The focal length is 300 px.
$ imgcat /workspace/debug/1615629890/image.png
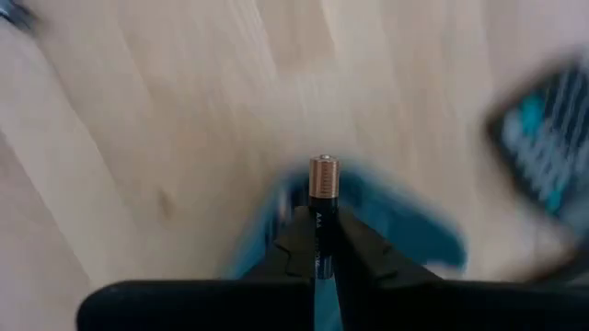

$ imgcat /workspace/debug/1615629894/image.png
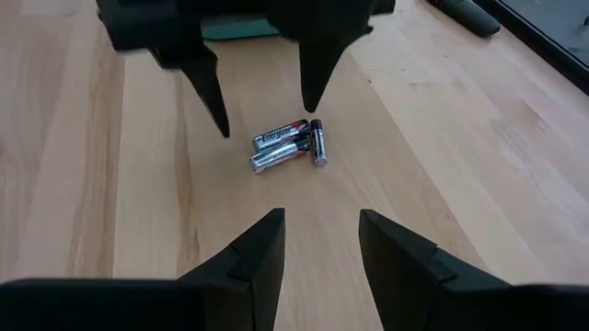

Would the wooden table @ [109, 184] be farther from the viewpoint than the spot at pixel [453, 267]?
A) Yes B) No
A)

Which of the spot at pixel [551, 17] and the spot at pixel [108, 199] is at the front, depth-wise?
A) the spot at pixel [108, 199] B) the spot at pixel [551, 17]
A)

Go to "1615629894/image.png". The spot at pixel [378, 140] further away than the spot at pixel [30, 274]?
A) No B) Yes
B)

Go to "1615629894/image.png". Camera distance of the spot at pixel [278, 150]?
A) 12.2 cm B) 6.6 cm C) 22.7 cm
C)

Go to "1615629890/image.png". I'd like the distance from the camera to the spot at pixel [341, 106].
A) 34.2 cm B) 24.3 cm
B)

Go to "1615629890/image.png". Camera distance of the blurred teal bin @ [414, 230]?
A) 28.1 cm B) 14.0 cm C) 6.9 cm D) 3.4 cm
A)

